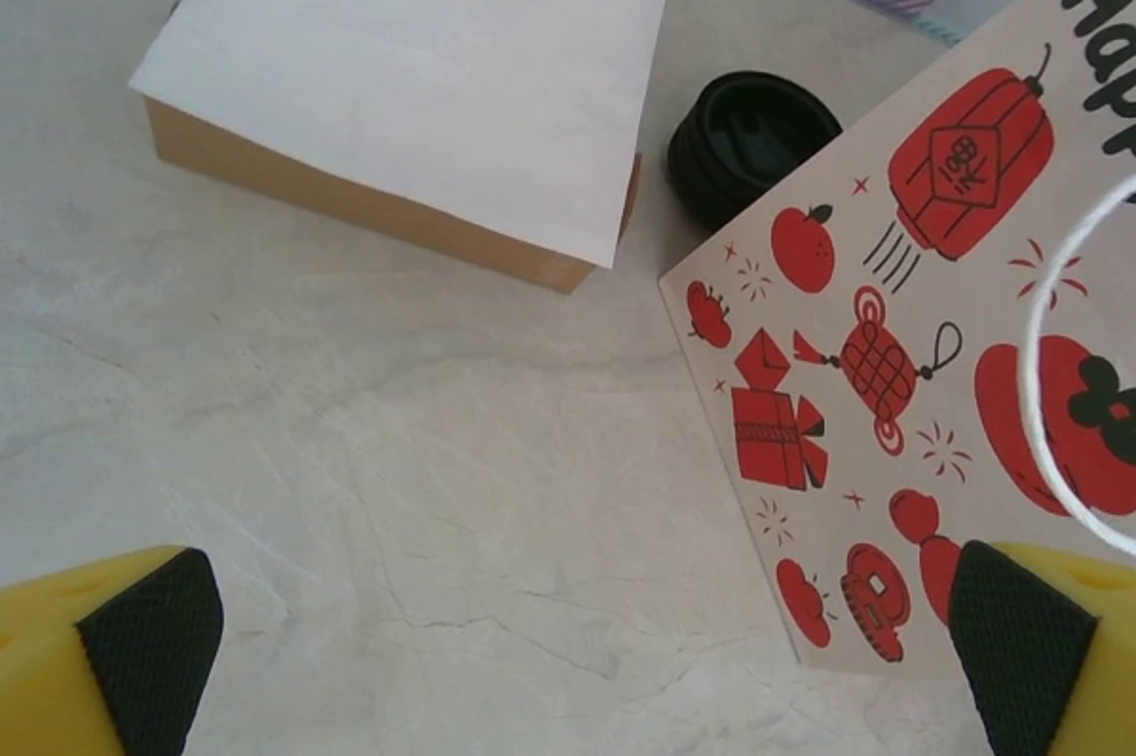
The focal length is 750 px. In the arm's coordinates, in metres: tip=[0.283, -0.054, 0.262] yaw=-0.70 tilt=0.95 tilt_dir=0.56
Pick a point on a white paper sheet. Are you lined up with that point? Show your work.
White paper sheet: at (413, 23)
Where the gripper would land if it went straight down: (346, 625)
Error right in the image ~ -0.008 m (measured parallel to the ground, though from here the point appears right of the landing spot)
Error up in the image ~ 0.250 m
Image right, in the arm's axes = (cos(yaw), sin(yaw)) = (cos(-0.70), sin(-0.70)) = (0.765, -0.644)
Image up, in the arm's axes = (-sin(yaw), cos(yaw)) = (0.644, 0.765)
Move = error right * image right + error up * image up = -0.008 * (0.765, -0.644) + 0.250 * (0.644, 0.765) = (0.155, 0.196) m
New position = tip + move = (0.283, -0.054) + (0.155, 0.196) = (0.438, 0.142) m
Distance to move = sqrt(0.155**2 + 0.196**2) = 0.250 m
Lined up (within 0.02 m)? 0.250 >= 0.02, so no
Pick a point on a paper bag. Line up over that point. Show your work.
Paper bag: at (848, 320)
Where the gripper would land if it went straight down: (346, 625)
Error right in the image ~ 0.164 m
Error up in the image ~ 0.108 m
Image right, in the arm's axes = (cos(yaw), sin(yaw)) = (cos(-0.70), sin(-0.70)) = (0.765, -0.644)
Image up, in the arm's axes = (-sin(yaw), cos(yaw)) = (0.644, 0.765)
Move = error right * image right + error up * image up = 0.164 * (0.765, -0.644) + 0.108 * (0.644, 0.765) = (0.195, -0.023) m
New position = tip + move = (0.283, -0.054) + (0.195, -0.023) = (0.478, -0.077) m
Distance to move = sqrt(0.195**2 + (-0.023)**2) = 0.196 m
Lined up to begin with (within 0.02 m)? 0.196 >= 0.02, so no
